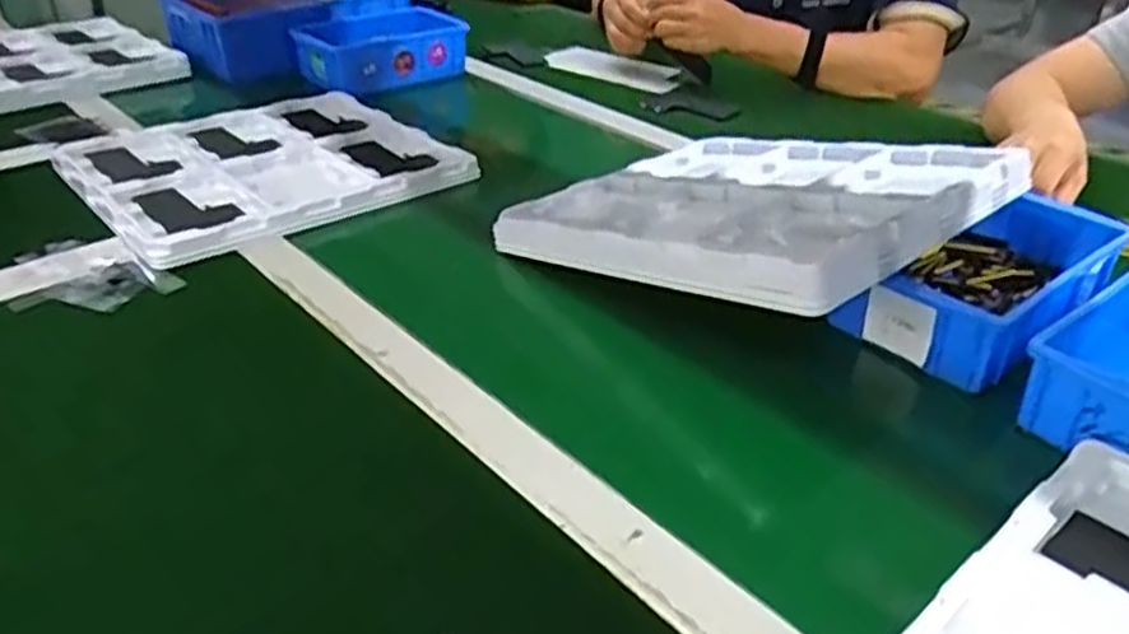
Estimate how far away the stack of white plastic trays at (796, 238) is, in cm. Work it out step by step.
Edge pixels: (500, 211), (975, 225)
True span ≈ 36.7 cm
Span in the image = √((975 - 500)² + (225 - 211)²) = 475 px
Focal length ≈ 870 px
Distance = focal length · true span / span in the image = 870 · 36.7 / 475 = 67.2 cm
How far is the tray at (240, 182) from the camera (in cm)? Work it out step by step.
Edge pixels: (106, 224), (469, 152)
True span ≈ 36.9 cm
Span in the image = √((469 - 106)² + (224 - 152)²) = 370 px
Distance = focal length · true span / span in the image = 870 · 36.9 / 370 = 86.8 cm
